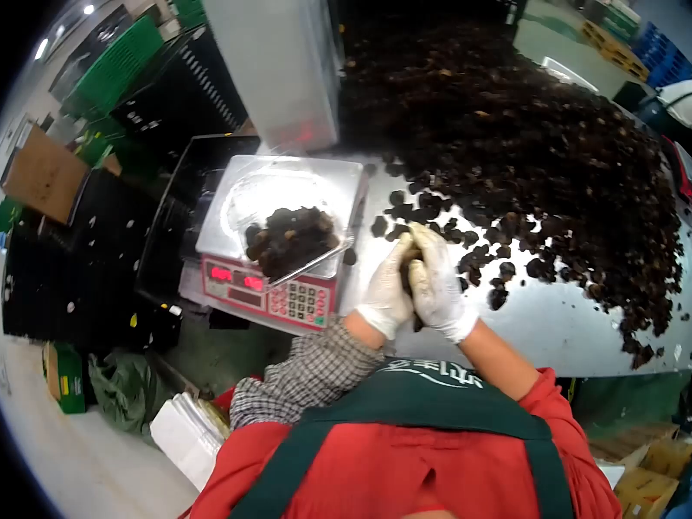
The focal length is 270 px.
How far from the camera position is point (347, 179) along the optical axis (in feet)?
1.485

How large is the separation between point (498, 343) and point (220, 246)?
18.83 inches

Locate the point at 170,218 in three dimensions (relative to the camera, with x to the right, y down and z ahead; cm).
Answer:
(-65.5, -14.8, 81.6)

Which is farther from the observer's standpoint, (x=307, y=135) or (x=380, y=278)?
(x=307, y=135)

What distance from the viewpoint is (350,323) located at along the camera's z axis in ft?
1.037

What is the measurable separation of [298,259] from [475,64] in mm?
618

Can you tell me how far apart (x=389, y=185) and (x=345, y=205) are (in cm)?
16.3

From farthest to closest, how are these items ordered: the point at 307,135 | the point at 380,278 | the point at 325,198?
the point at 307,135 > the point at 325,198 > the point at 380,278

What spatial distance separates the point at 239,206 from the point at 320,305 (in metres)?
0.240

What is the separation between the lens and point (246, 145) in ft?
2.718

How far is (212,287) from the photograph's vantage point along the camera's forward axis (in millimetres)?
506

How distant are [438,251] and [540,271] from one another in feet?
1.074

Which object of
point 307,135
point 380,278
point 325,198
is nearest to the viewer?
point 380,278

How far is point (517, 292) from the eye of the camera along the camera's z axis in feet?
1.479

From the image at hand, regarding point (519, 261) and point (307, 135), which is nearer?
point (519, 261)

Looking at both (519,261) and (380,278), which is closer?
(380,278)

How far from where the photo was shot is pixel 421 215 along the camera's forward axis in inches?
20.55

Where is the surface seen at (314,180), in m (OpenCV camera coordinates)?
(-0.058, -0.141, 0.458)

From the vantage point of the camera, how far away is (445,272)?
0.304m

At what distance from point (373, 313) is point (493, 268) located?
316 mm

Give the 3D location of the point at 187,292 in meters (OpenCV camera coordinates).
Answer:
(-0.595, 0.121, 0.856)

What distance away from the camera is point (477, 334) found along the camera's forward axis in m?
0.295

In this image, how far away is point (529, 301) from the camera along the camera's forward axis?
1.454 ft
